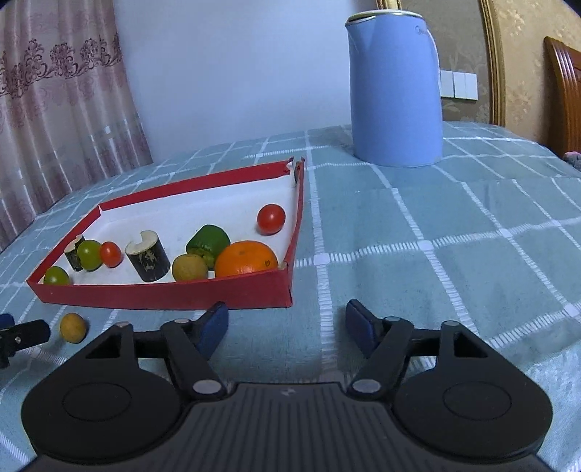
Q1. What's the camera's distance to the red tray near (165, 292) (meters)? A rough figure will do. Reply in plain English.
A1. From the lens, the red tray near (165, 292) is about 0.18m away.

Q2. Let me know the depth of the yellow-brown fruit near (190, 267). (Unit: meters) A rough figure will do. Reply in plain English.
A2. From where the picture was taken, the yellow-brown fruit near (190, 267) is about 0.20m away.

Q3. Is the distance from the camera to the blue kettle near (394, 91) smaller than the distance from the camera to the teal checked cloth near (435, 236)?
A3. No

Q4. what depth is pixel (133, 287) at
(Unit: meters) A rough figure will do. Reply in plain English.
A4. Along the camera's viewing axis, pixel (133, 287) is 0.17m out.

Q5. How far away does pixel (168, 89) sit from the point where this was shot (meters)? A rough figure will do. Reply in plain English.
A5. The scene depth at pixel (168, 89) is 1.05m.

Q6. Estimate depth: the green pepper near (208, 240). (Unit: meters) A rough figure will do. Reply in plain English.
A6. Looking through the camera, the green pepper near (208, 240) is about 0.21m away.

Q7. the depth at the small red tomato near (270, 219) (meters)? A rough figure will do. Reply in plain English.
A7. Measured from the camera, the small red tomato near (270, 219) is 0.24m away.

Q8. So how far away from us is pixel (130, 279) in this picture (meters)? A rough figure will do. Reply in plain English.
A8. The camera's distance to pixel (130, 279) comes out to 0.23m.

